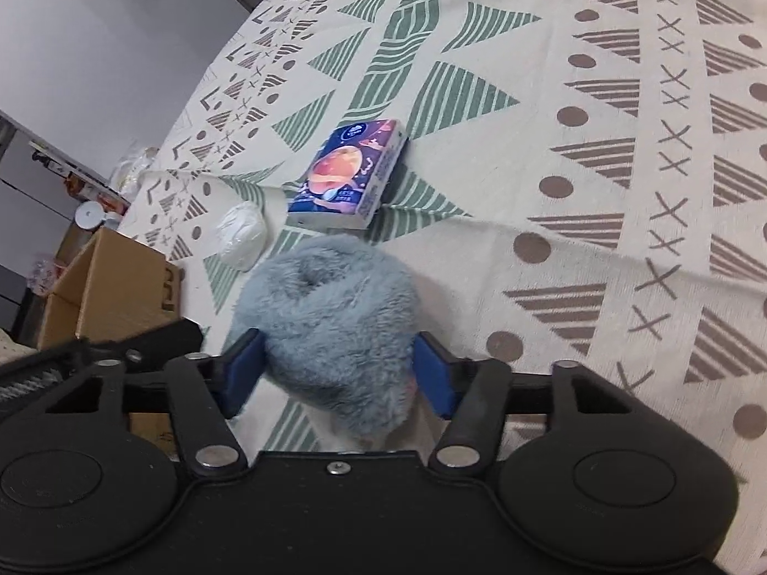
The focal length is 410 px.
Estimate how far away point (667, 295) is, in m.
0.12
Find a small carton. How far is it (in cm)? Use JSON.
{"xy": [340, 192], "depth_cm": 21.9}
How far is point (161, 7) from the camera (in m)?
1.26
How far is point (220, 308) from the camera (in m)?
0.31
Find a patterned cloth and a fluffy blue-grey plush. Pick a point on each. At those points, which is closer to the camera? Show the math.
Patterned cloth: pixel (569, 61), depth ≈ 20.2 cm
Fluffy blue-grey plush: pixel (334, 304), depth ≈ 13.8 cm
Depths: 13.8 < 20.2
Closer to the camera: fluffy blue-grey plush
